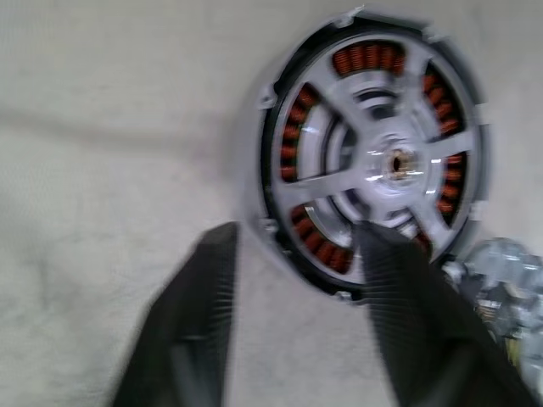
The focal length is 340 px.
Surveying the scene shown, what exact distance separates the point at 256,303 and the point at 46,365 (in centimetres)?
6.6

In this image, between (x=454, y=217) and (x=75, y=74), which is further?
(x=454, y=217)

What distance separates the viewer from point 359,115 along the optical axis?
0.109m

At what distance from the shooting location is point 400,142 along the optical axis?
11.9 cm

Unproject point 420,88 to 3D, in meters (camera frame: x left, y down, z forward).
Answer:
(-0.054, -0.041, 0.117)

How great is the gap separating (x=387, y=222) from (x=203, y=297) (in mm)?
77

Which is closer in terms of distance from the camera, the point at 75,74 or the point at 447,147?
the point at 75,74

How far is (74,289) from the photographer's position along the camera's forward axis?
10.1 cm

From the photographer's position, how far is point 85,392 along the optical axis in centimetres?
10.2

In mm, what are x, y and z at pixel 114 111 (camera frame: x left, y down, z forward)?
(45, -27, 98)

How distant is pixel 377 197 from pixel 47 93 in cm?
10.5

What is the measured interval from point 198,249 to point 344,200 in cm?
5.4

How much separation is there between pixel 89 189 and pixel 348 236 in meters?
0.083

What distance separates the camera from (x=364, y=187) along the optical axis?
0.378 ft

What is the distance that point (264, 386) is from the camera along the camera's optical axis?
12.0cm

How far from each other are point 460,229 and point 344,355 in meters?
0.069

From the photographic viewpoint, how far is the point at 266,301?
12.0 centimetres

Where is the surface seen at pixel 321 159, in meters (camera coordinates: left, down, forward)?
(-0.018, -0.015, 0.111)

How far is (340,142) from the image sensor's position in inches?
4.42

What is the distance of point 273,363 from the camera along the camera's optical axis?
12.1 centimetres
